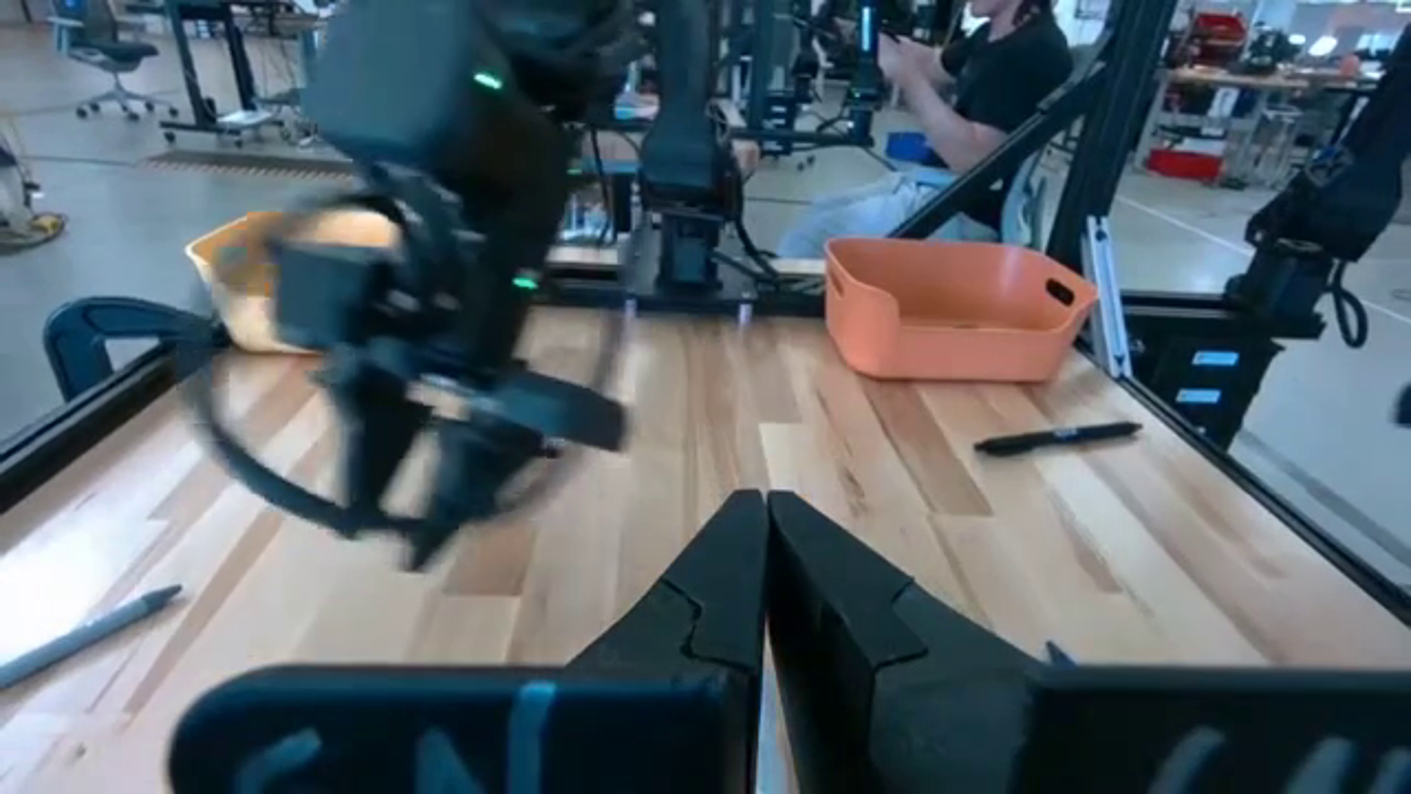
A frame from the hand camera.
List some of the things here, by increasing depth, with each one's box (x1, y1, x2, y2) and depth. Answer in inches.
gray pen: [0, 587, 181, 690]; 11.3 in
black marker: [974, 421, 1142, 457]; 19.2 in
orange plastic bin: [827, 238, 1098, 382]; 20.7 in
yellow plastic bin: [187, 210, 399, 353]; 21.2 in

